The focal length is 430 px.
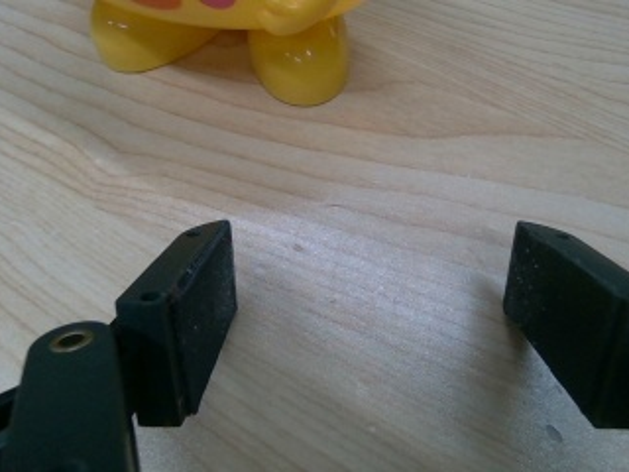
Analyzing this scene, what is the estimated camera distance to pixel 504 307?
0.335 feet

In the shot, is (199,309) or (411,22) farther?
(411,22)

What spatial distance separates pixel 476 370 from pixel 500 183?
0.05 meters

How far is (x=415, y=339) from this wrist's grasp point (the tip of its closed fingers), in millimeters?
24

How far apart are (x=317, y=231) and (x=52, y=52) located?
120mm

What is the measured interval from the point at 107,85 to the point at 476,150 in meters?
0.12

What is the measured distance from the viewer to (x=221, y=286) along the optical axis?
0.08m

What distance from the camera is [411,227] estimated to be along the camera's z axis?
114 millimetres

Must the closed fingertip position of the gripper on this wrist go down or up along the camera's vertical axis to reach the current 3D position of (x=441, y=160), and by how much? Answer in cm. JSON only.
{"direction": "up", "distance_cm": 2.9}

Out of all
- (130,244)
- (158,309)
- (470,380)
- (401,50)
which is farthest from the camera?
(401,50)

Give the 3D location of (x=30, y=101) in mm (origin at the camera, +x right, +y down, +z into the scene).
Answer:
(-93, -44, 143)

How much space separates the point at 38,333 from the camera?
0.10 m

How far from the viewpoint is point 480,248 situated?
0.11 metres

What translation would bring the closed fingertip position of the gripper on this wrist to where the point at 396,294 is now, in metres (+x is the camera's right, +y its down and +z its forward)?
(0.006, 0.008, -0.006)

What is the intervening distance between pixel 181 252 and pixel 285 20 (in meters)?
0.06

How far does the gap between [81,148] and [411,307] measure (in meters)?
0.11

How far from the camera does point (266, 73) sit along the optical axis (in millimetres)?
134

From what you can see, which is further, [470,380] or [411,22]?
[411,22]

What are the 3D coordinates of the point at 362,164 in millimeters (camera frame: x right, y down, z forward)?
(14, -21, 125)

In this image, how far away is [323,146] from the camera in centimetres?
12.9

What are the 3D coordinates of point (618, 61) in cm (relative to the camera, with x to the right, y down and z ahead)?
(10.6, -6.1, 14.3)

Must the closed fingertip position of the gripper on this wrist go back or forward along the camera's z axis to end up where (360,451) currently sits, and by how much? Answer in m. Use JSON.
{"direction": "back", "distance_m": 0.023}

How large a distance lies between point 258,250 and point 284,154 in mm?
33

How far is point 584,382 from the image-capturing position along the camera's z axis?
67mm

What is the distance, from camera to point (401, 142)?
5.07 inches

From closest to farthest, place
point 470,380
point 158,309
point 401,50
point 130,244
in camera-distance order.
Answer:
point 158,309
point 470,380
point 130,244
point 401,50
